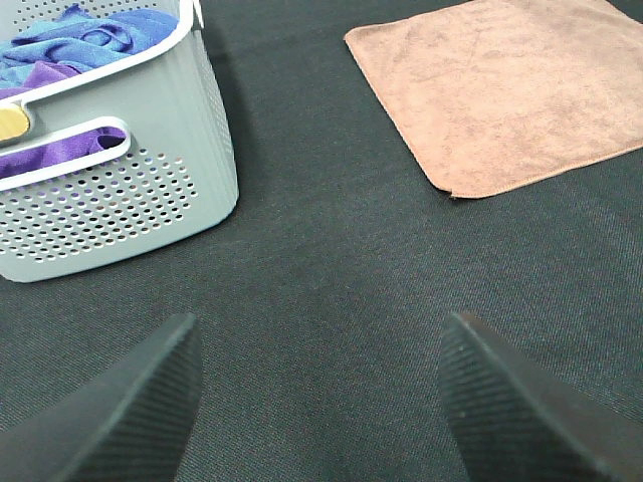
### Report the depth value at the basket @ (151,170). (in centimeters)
38.4cm

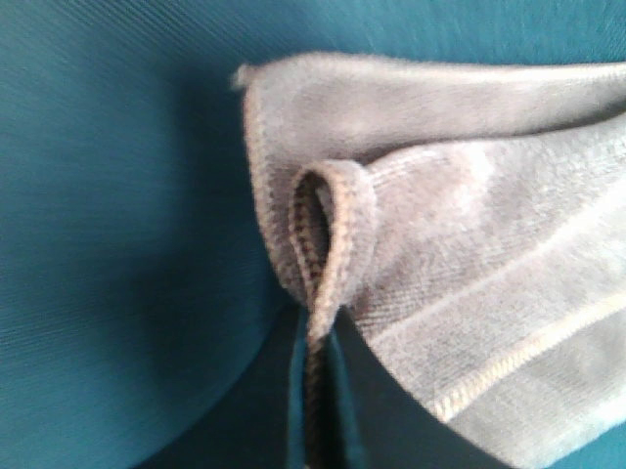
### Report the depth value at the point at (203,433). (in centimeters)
6.7cm

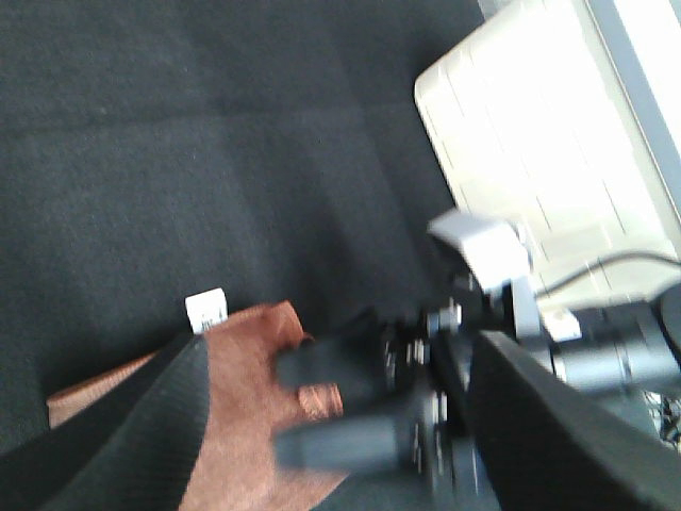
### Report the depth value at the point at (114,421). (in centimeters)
8.0cm

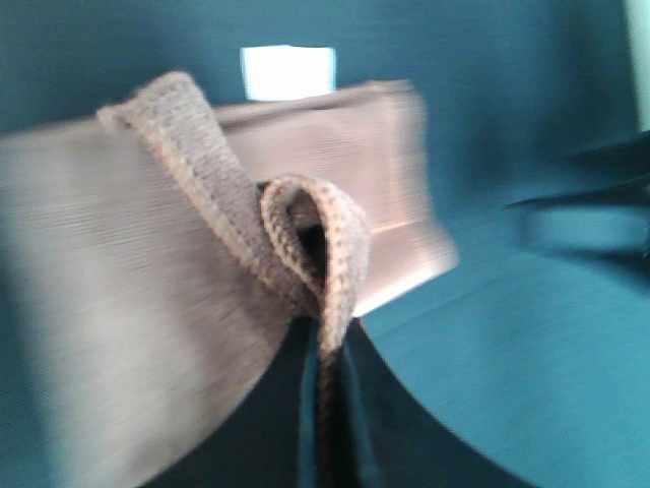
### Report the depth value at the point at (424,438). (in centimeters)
7.0cm

